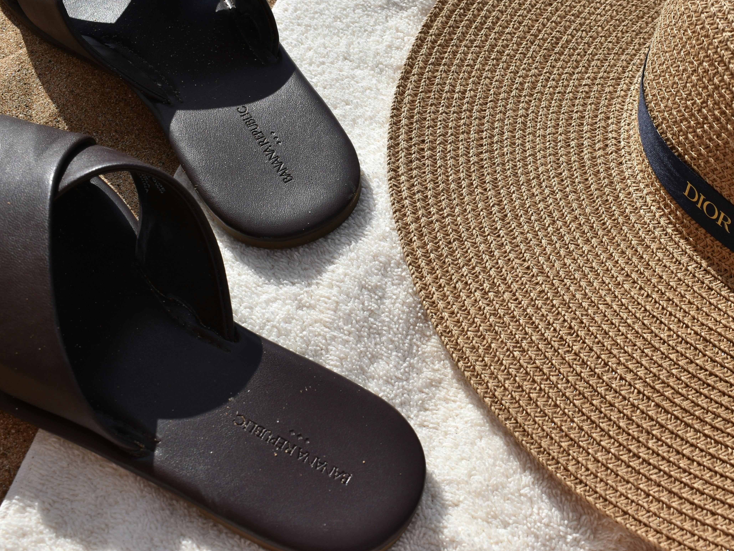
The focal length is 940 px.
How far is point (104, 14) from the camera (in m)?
0.475
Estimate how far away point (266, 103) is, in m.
0.463
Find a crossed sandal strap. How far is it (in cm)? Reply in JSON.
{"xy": [24, 261], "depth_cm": 33.8}
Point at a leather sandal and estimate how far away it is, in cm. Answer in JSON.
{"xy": [174, 42], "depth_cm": 47.4}
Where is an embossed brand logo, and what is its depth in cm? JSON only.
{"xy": [291, 449], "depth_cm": 37.6}
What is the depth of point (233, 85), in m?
0.467
